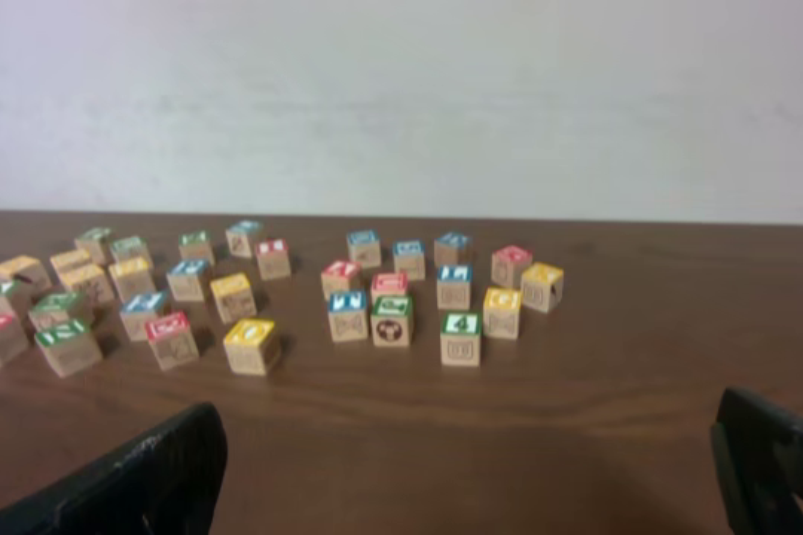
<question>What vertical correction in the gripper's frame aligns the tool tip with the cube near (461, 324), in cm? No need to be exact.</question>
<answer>down by 13 centimeters</answer>
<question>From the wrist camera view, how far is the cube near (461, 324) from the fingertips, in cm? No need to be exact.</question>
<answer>28 centimeters</answer>
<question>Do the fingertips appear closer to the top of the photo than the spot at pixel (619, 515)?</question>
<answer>yes</answer>
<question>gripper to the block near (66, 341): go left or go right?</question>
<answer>left</answer>
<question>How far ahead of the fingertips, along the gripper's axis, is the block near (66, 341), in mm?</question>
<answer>232 millimeters</answer>
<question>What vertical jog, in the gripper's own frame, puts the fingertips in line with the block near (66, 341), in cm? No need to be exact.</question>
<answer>down by 13 centimeters</answer>
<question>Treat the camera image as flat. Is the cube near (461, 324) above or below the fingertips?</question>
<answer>above</answer>
